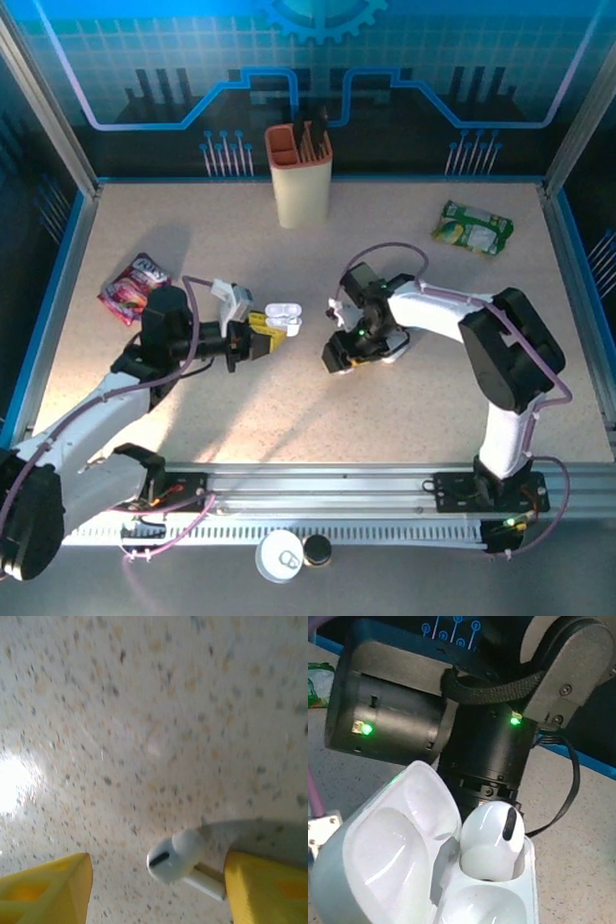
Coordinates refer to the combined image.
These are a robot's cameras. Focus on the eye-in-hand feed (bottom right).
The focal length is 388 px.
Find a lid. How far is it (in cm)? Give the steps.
Pixel: (387, 869)
Edge pixels: (349, 818), (430, 898)
Apparent span = sqrt((430 - 349)^2 + (898 - 818)^2) = 114 px
Actual span: about 2.0 cm
Distance from the camera = focal length * actual span / apparent span = 388 * 2.0 / 114 = 6.8 cm
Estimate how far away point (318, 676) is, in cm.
55.6
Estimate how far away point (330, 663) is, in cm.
69.5
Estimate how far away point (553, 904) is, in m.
0.401
